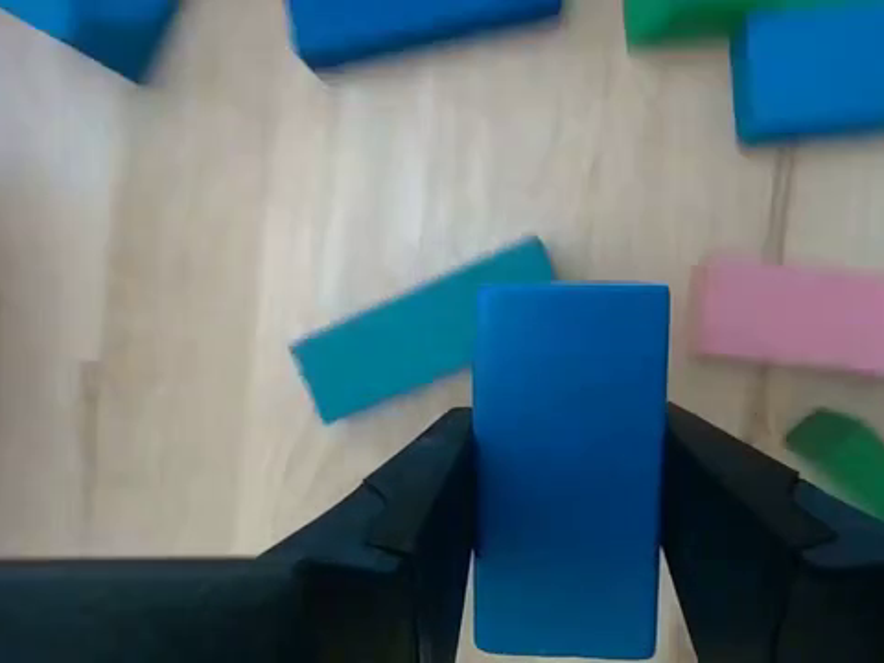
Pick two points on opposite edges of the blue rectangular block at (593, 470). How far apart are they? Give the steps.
True size: about 2.8 cm
Endpoints: (478, 467), (660, 472)
Apparent size = sqrt((660 - 478)^2 + (472 - 467)^2) = 182 px
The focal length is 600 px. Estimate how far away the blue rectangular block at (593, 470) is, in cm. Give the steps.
Distance from the camera = focal length * true size / apparent size = 600 * 2.8 / 182 = 9.2 cm
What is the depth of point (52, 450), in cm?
17.9
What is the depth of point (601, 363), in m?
0.089
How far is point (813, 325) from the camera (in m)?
0.145
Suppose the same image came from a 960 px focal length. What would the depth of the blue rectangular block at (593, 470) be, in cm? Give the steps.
Distance from the camera = focal length * true size / apparent size = 960 * 2.8 / 182 = 14.8 cm
